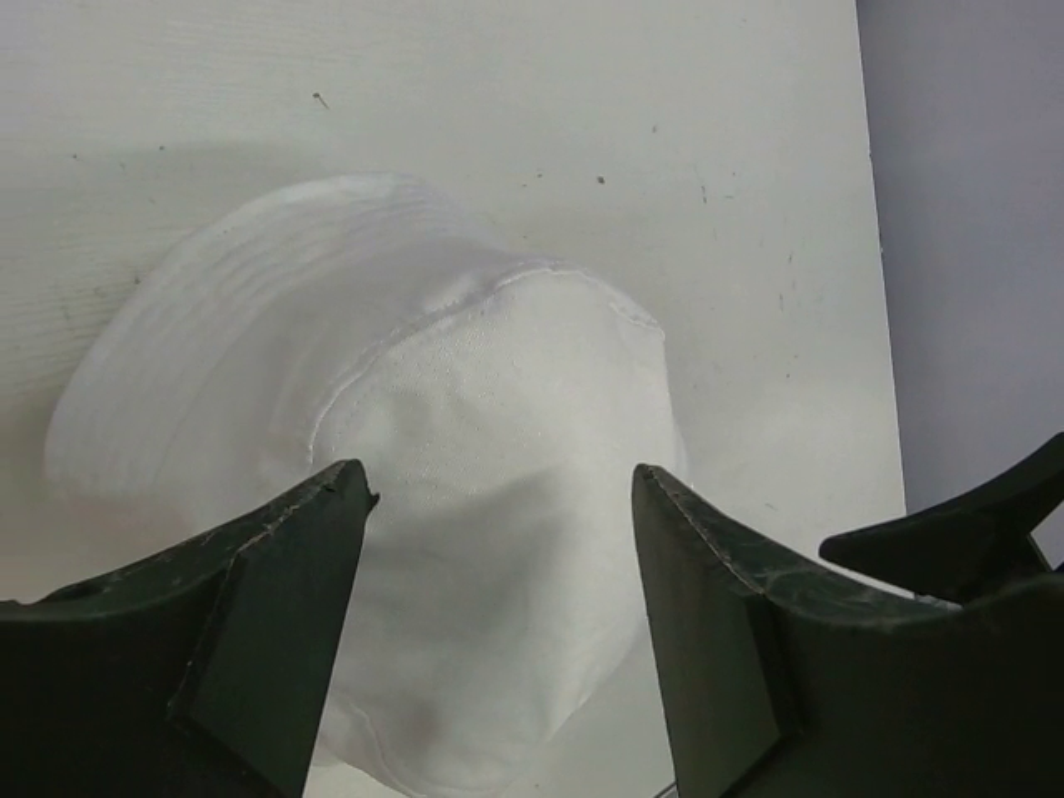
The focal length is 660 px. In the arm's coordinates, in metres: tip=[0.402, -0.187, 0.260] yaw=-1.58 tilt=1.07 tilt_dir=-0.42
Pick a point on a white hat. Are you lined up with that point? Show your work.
White hat: pixel (474, 630)
Spot straight below the gripper: (462, 475)
Gap right in the picture ≈ 0.005 m
Gap up in the picture ≈ -0.039 m
Picture right, in the arm's axes = (cos(yaw), sin(yaw)) = (cos(-1.58), sin(-1.58)) = (-0.009, -1.000)
Picture up, in the arm's axes = (-sin(yaw), cos(yaw)) = (1.000, -0.009)
Move = gap right * picture right + gap up * picture up = 0.005 * (-0.009, -1.000) + (-0.039) * (1.000, -0.009) = (-0.039, -0.005) m
Goal = tip + move = (0.402, -0.187) + (-0.039, -0.005) = (0.363, -0.192) m
Distance to move = sqrt((-0.039)^2 + (-0.005)^2) = 0.039 m
Lined up (within 0.02 m)? 0.039 >= 0.02, so no
